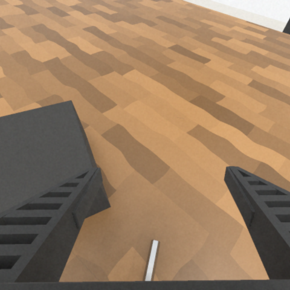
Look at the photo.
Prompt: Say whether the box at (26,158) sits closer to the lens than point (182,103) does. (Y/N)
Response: Y.

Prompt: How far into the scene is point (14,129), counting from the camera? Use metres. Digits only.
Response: 0.177

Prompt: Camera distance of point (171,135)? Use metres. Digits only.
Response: 0.246

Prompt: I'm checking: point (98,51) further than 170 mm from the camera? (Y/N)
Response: Y.

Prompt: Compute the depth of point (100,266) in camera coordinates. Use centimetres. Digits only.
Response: 15.7

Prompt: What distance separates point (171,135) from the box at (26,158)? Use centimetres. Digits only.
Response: 16.2

